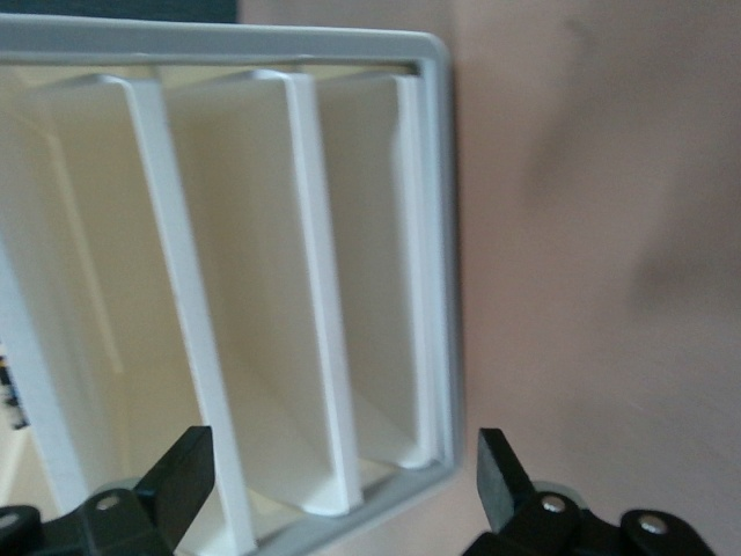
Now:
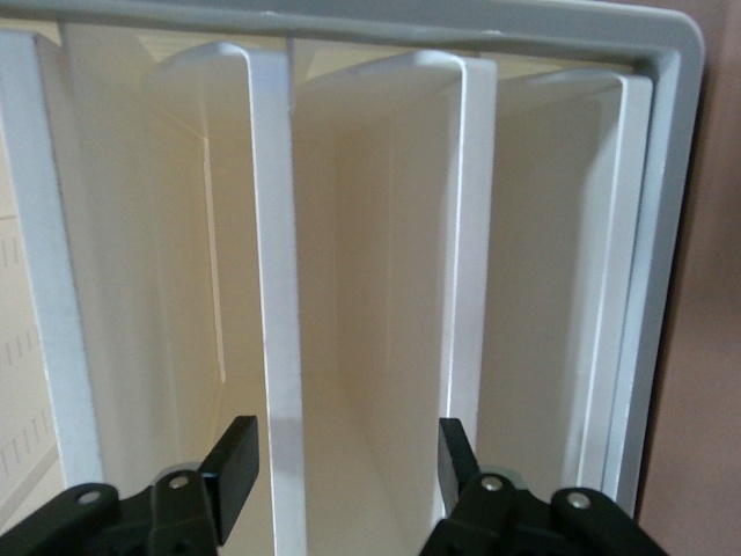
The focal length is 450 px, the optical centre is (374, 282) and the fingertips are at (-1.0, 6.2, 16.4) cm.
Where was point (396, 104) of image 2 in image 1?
[243, 100]
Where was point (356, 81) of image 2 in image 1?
[207, 90]
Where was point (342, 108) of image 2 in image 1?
[197, 104]
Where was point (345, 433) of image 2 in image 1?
[249, 387]
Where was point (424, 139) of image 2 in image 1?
[270, 129]
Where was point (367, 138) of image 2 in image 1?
[220, 129]
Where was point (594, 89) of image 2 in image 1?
[382, 86]
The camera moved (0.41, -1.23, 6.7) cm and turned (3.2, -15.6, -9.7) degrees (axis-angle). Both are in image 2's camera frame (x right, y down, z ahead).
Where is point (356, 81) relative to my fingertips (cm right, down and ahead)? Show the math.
Same point in image 1: (207, 90)
Lens distortion: small
Corrected for the turn = (207, 90) rotated by (-3.2, 15.6, 9.7) degrees = (368, 114)
Parallax in y = 114 - 81 = 33 px
Pixels from centre = 114 - 282 = -168 px
Depth = (focal length · move down - pixels from centre · move ahead) / parallax = (450 · (-1.23) - (-168) · 6.7) / 33 = (-553.5 - (-1125.6)) / 33 = 572.1 / 33 = 17.3 cm
Right of the camera = (x - centre x) · depth / focal length = (356 - 374) · 17.3 / 450 = -0.7 cm
Down from the camera = (y - centre y) · depth / focal length = (81 - 282) · 17.3 / 450 = -7.7 cm
Offset = (right, down, depth) - fingertips = (-0.7, -7.7, 17.3) - (-1.0, 6.2, 16.4) = (0.3, -13.9, 0.9) cm
Between the fingers? no
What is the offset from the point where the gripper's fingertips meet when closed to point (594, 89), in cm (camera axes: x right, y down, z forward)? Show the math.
Same point in image 1: (382, 86)
Lens distortion: small
Corrected for the turn = (382, 86) rotated by (-3.2, 15.6, 9.7) degrees = (539, 121)
Parallax in x = 539 - 594 = -55 px
Pixels from centre = 539 - 374 = 165 px
Depth = (focal length · move right - pixels from centre · move ahead) / parallax = (450 · 0.41 - 165 · 6.7) / (-55) = (184.5 - 1105.5) / (-55) = -921 / (-55) = 16.7 cm
Right of the camera = (x - centre x) · depth / focal length = (594 - 374) · 16.7 / 450 = 8.2 cm
Down from the camera = (y - centre y) · depth / focal length = (89 - 282) · 16.7 / 450 = -7.2 cm
Offset = (right, down, depth) - fingertips = (8.2, -7.2, 16.7) - (-1.0, 6.2, 16.4) = (9.2, -13.4, 0.3) cm
Between the fingers? no
